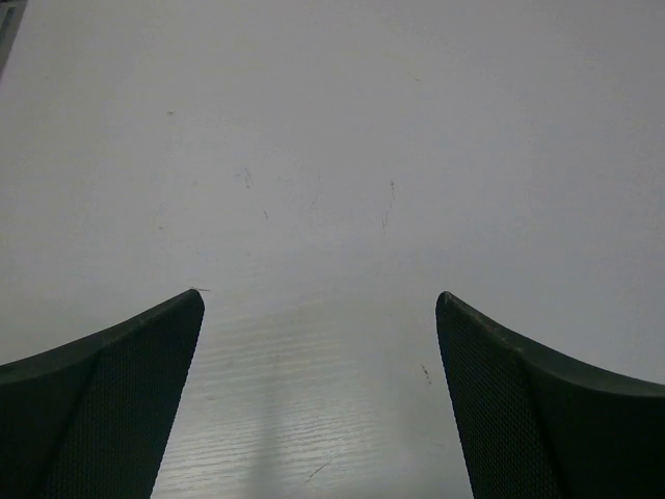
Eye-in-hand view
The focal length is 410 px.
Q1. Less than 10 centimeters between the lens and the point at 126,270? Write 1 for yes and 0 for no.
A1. 0

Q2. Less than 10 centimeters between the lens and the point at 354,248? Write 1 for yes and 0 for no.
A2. 0

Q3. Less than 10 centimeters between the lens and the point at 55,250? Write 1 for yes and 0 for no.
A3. 0

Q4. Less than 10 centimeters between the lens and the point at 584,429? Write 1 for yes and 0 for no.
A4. 1

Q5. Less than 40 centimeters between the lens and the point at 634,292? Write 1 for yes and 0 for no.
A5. 1

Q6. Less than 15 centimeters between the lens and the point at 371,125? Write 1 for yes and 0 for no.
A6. 0

